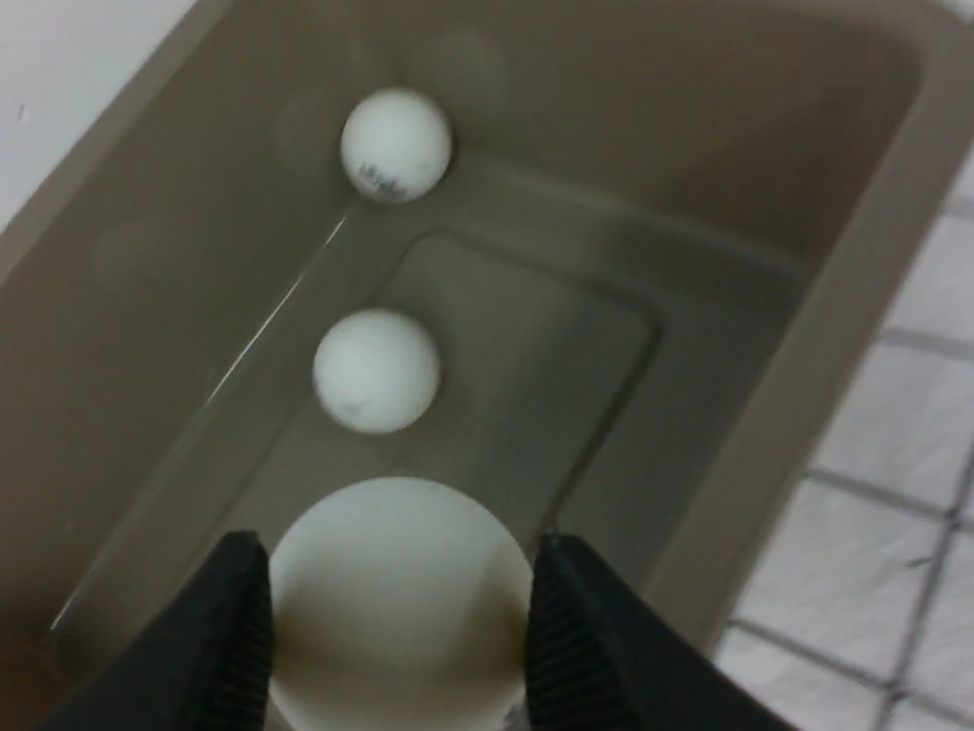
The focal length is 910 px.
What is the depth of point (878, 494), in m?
0.251
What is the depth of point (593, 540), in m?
0.269
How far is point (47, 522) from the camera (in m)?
0.307
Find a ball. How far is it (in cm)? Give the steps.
Pixel: (395, 145)
Endpoints: (351, 181), (440, 110)
Size in pixels = sqrt((440 - 351)**2 + (181 - 110)**2) = 114 px
Actual size ~ 4.1 cm
Distance = focal length * actual size / size in pixels = 910 * 4.1 / 114 = 32.7 cm
